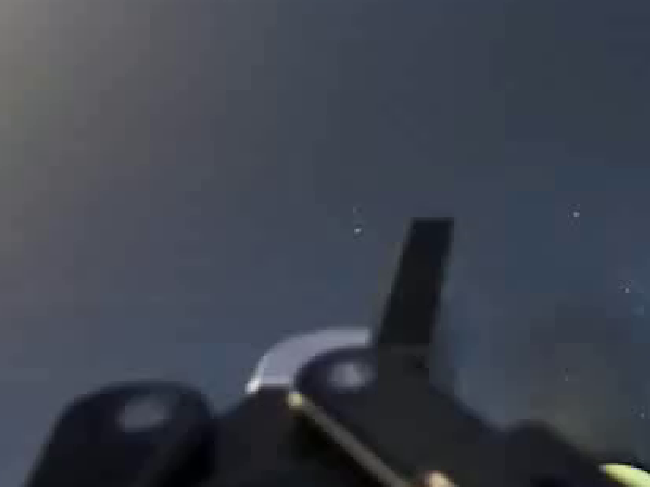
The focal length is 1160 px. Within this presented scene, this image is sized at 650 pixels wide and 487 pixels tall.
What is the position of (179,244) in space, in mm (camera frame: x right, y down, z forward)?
(-77, -1, 668)

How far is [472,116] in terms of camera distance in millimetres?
609

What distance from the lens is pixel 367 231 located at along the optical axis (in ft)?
2.139

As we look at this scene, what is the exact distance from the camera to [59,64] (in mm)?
616

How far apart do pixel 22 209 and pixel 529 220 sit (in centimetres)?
27.0

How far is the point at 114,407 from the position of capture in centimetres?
11.3

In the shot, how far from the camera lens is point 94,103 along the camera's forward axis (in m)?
0.626

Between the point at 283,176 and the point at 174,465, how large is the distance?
21.01 inches

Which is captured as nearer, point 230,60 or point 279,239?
point 230,60

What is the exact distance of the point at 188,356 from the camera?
70.8 centimetres

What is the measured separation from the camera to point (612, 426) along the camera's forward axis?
71.0 cm

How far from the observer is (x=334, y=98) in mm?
612

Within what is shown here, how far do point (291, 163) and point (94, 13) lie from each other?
124 mm

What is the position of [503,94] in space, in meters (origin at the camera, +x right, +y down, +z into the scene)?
(0.093, -0.078, 0.600)

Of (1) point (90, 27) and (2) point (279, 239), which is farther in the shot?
(2) point (279, 239)

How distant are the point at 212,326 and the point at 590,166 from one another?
0.772ft

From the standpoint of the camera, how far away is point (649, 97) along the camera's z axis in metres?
0.592

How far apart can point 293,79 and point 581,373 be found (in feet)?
0.818

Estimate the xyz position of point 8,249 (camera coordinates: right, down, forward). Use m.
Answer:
(-0.166, 0.001, 0.678)

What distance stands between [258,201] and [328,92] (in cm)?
7.6
